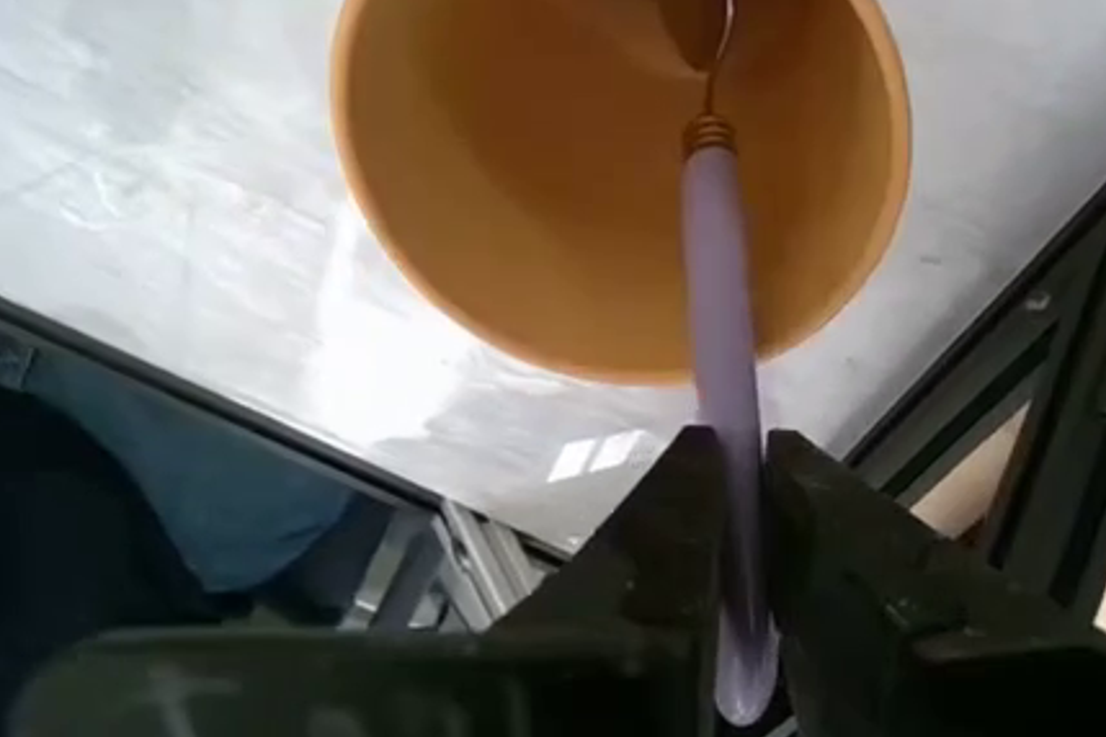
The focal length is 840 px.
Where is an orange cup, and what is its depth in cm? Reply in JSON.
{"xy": [488, 137], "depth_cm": 14.6}
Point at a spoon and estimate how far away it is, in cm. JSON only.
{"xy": [715, 344], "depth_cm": 10.3}
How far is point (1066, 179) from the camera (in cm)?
21.1
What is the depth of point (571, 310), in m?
0.138
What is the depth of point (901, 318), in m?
0.243
